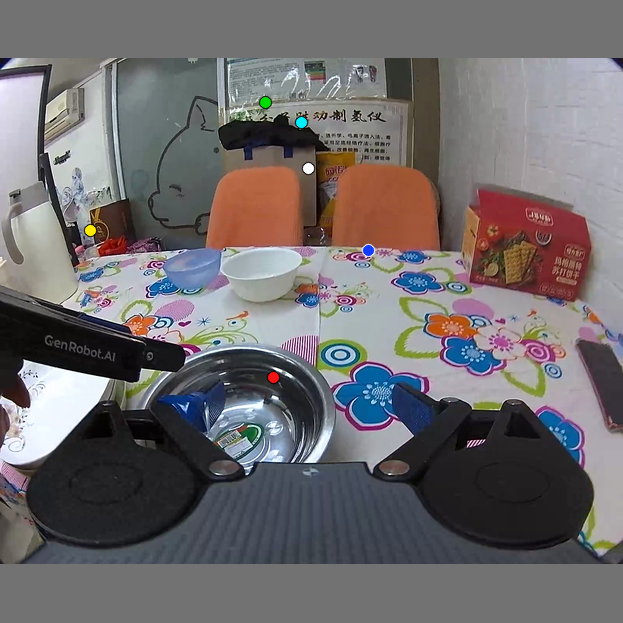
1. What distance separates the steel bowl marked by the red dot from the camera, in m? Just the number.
0.235
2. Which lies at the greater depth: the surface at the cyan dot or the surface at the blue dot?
surface at the cyan dot
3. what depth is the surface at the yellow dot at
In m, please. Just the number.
1.643
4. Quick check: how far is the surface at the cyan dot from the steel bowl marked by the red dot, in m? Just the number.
1.371
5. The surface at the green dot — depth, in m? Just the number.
1.145
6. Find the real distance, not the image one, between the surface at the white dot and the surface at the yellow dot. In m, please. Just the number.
1.730
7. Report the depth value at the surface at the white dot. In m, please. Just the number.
1.146
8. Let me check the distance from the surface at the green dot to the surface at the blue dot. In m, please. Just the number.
1.139
